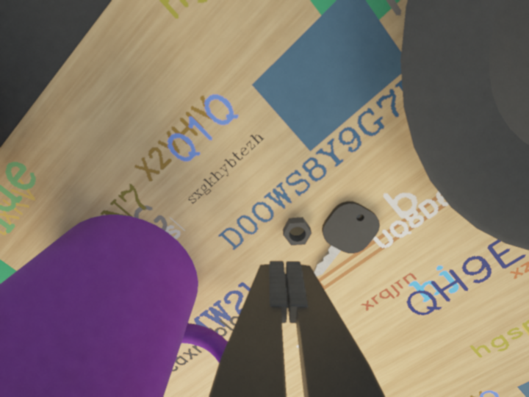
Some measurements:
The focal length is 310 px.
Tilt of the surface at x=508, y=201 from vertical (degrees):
66
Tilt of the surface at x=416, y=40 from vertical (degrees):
66
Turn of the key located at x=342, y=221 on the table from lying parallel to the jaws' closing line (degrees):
61
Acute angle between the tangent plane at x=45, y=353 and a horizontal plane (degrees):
90
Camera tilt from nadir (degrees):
22
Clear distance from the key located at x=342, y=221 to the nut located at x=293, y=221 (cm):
0.6
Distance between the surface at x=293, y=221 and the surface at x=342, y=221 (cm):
2.5
